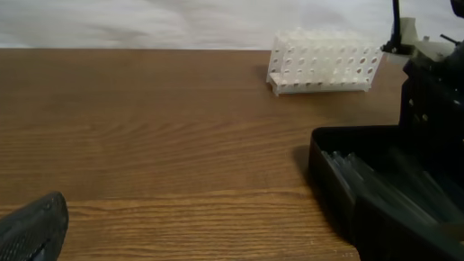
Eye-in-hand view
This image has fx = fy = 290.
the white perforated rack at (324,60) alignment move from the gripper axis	Right 172mm; down 68mm.
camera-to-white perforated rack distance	457mm.
